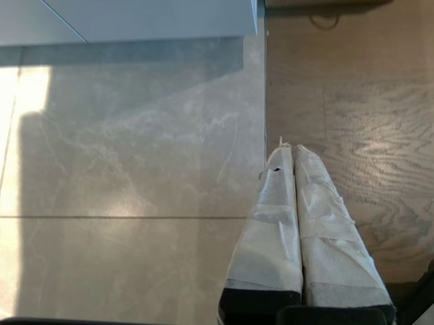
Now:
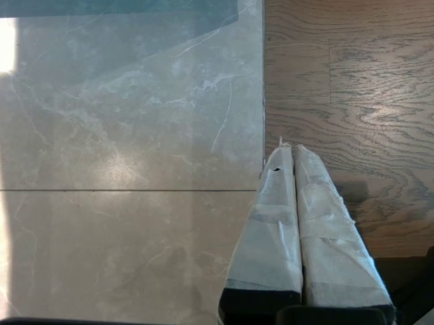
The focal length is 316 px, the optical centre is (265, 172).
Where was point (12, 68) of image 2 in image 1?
[42, 108]
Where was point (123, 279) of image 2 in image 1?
[128, 305]
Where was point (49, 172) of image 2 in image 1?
[65, 200]
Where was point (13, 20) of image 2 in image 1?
[48, 68]
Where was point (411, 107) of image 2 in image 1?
[398, 142]
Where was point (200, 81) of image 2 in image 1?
[209, 119]
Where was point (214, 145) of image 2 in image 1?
[219, 175]
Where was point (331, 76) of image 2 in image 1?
[326, 115]
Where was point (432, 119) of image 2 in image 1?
[418, 152]
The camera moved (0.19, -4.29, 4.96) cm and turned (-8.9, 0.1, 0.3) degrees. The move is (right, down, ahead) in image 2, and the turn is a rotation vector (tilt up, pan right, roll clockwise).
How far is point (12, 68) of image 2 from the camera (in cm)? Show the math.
Same point in image 1: (42, 108)
Lens distortion: too large to triangulate
Estimated depth ≈ 65.3 cm
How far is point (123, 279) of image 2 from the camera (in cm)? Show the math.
Same point in image 1: (128, 305)
Lens distortion: small
With the camera's turn undone = (128, 305) rotated by (8.9, -0.1, -0.3) degrees = (135, 251)
Disparity in y = 251 − 279 = -28 px
Pixels from centre = 251 − 172 = 79 px
Depth = (focal length × move down − pixels from centre × move ahead) ÷ disparity = (316 × (-4.29) − 79 × 4.96) ÷ (-28) = (-1355.64 − 391.84) ÷ (-28) = -1747.48 ÷ (-28) = 62.4 cm
